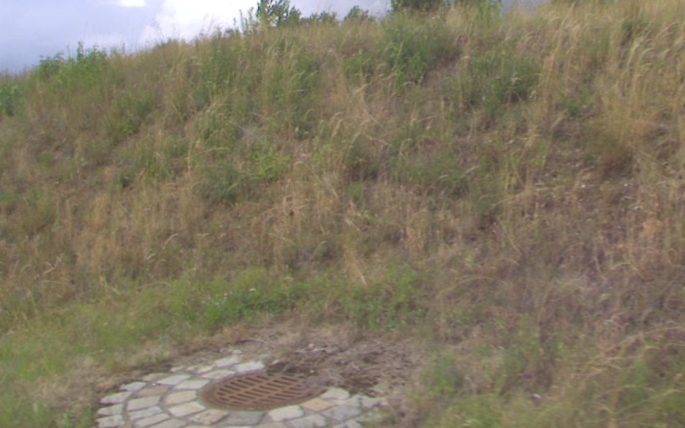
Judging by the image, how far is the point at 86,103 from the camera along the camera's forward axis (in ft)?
45.6

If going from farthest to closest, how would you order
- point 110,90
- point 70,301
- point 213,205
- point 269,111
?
point 110,90 → point 269,111 → point 213,205 → point 70,301

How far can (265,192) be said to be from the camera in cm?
888

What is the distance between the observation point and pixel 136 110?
1235 cm

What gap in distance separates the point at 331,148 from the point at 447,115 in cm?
125

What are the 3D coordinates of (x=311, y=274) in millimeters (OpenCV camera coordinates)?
(-252, 497, 7295)

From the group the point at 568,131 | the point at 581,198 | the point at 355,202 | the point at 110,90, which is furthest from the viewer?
the point at 110,90

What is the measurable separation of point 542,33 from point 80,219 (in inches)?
232

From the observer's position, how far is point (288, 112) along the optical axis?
985cm

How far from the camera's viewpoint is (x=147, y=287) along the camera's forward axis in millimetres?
8069

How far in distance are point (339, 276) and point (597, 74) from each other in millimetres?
3411

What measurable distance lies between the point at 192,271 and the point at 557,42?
14.9 ft

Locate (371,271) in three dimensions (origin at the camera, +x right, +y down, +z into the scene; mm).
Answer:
(253, 462, 6942)

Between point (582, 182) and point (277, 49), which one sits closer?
point (582, 182)

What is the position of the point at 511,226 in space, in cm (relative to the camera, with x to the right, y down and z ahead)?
(136, 10, 652)

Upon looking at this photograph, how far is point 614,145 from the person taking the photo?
6.91 m

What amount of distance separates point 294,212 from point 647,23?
4.23 m

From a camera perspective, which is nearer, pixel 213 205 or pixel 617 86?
pixel 617 86

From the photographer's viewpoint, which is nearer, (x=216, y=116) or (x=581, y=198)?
(x=581, y=198)

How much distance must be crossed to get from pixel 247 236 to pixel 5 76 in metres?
12.0

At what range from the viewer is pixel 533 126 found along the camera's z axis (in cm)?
784

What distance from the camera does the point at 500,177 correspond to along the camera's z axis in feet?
23.8

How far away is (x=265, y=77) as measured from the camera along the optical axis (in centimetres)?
1122
